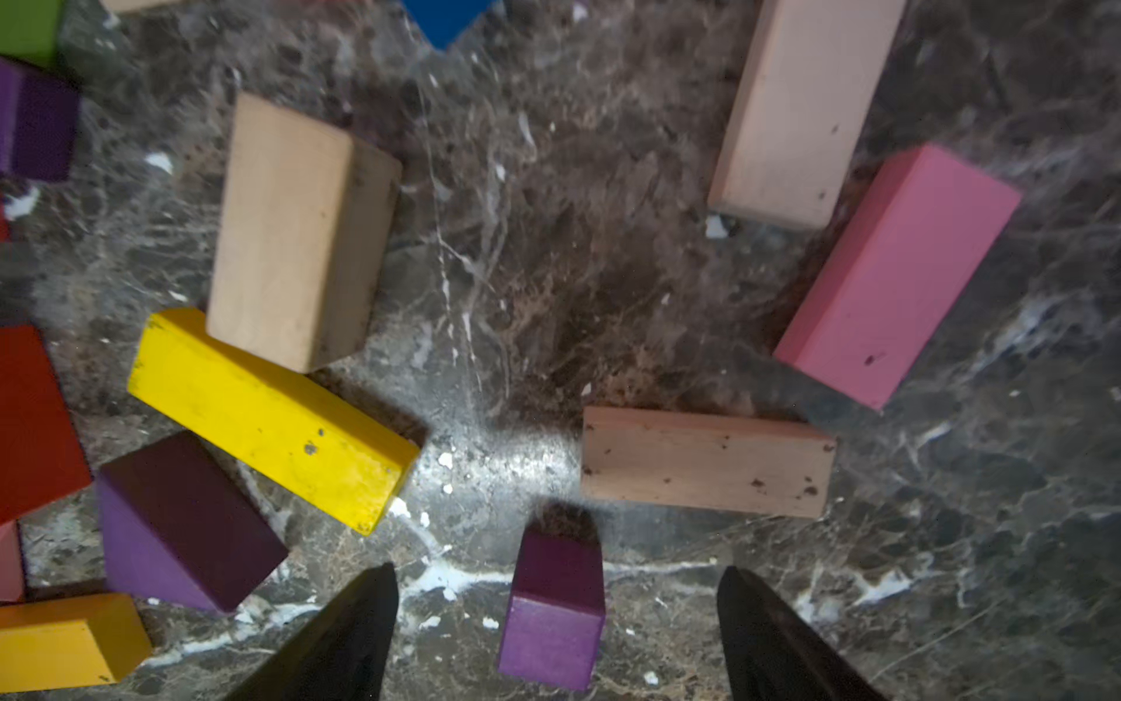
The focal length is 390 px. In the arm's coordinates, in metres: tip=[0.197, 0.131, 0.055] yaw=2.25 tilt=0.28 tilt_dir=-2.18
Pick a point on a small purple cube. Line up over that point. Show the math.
Small purple cube: at (553, 606)
Where the gripper would land: (568, 485)
Offset right in the image: about -0.002 m
Offset up in the image: about -0.022 m
Image right, in the arm's axes = (cos(yaw), sin(yaw)) = (cos(2.25), sin(2.25)) = (-0.628, 0.778)
Image up, in the arm's axes = (-sin(yaw), cos(yaw)) = (-0.778, -0.628)
Move = offset right * image right + offset up * image up = -0.002 * (-0.628, 0.778) + (-0.022) * (-0.778, -0.628) = (0.018, 0.012) m
Goal = tip + move = (0.197, 0.131) + (0.018, 0.012) = (0.215, 0.143) m
Length of the move = sqrt(0.018^2 + 0.012^2) = 0.022 m
Lined up already (within 0.02 m)? 0.022 >= 0.02, so no
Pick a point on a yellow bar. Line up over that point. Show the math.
Yellow bar: at (272, 419)
Where the gripper would land: (568, 485)
Offset right in the image: about -0.095 m
Offset up in the image: about 0.025 m
Image right, in the arm's axes = (cos(yaw), sin(yaw)) = (cos(2.25), sin(2.25)) = (-0.628, 0.778)
Image up, in the arm's axes = (-sin(yaw), cos(yaw)) = (-0.778, -0.628)
Move = offset right * image right + offset up * image up = -0.095 * (-0.628, 0.778) + 0.025 * (-0.778, -0.628) = (0.040, -0.090) m
Goal = tip + move = (0.197, 0.131) + (0.040, -0.090) = (0.237, 0.041) m
Length of the move = sqrt(0.040^2 + (-0.090)^2) = 0.098 m
Lined up already (within 0.02 m)? 0.098 >= 0.02, so no
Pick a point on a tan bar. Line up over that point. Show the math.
Tan bar: at (706, 462)
Where the gripper would land: (568, 485)
Offset right in the image: about 0.044 m
Offset up in the image: about 0.016 m
Image right, in the arm's axes = (cos(yaw), sin(yaw)) = (cos(2.25), sin(2.25)) = (-0.628, 0.778)
Image up, in the arm's axes = (-sin(yaw), cos(yaw)) = (-0.778, -0.628)
Move = offset right * image right + offset up * image up = 0.044 * (-0.628, 0.778) + 0.016 * (-0.778, -0.628) = (-0.040, 0.024) m
Goal = tip + move = (0.197, 0.131) + (-0.040, 0.024) = (0.157, 0.155) m
Length of the move = sqrt((-0.040)^2 + 0.024^2) = 0.047 m
Lined up already (within 0.02 m)? 0.047 >= 0.02, so no
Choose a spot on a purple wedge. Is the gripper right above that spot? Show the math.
Purple wedge: at (181, 521)
Where the gripper would land: (568, 485)
Offset right in the image: about -0.129 m
Offset up in the image: about -0.007 m
Image right, in the arm's axes = (cos(yaw), sin(yaw)) = (cos(2.25), sin(2.25)) = (-0.628, 0.778)
Image up, in the arm's axes = (-sin(yaw), cos(yaw)) = (-0.778, -0.628)
Move = offset right * image right + offset up * image up = -0.129 * (-0.628, 0.778) + (-0.007) * (-0.778, -0.628) = (0.086, -0.096) m
Goal = tip + move = (0.197, 0.131) + (0.086, -0.096) = (0.283, 0.035) m
Length of the move = sqrt(0.086^2 + (-0.096)^2) = 0.129 m
Lined up (within 0.02 m)? 0.129 >= 0.02, so no
